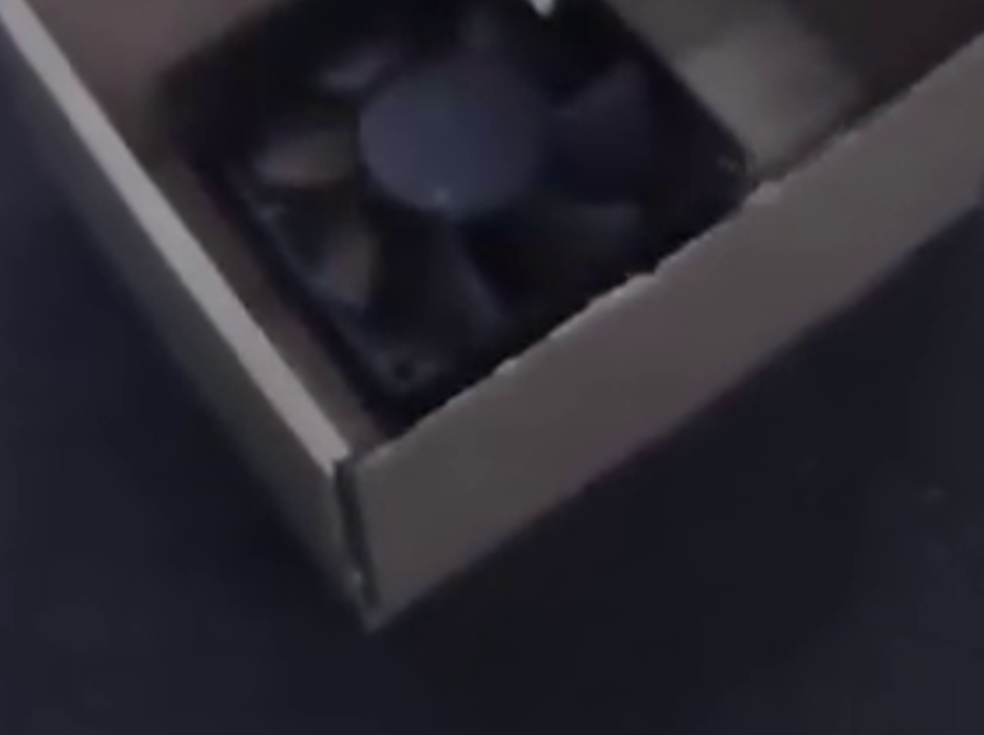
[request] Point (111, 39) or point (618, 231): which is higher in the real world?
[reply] Point (111, 39).
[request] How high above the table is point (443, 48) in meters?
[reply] 0.025 meters.
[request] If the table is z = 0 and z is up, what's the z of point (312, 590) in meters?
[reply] 0.000 meters.
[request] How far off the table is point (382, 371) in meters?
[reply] 0.025 meters.
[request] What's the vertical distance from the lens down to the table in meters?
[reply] 0.385 meters.
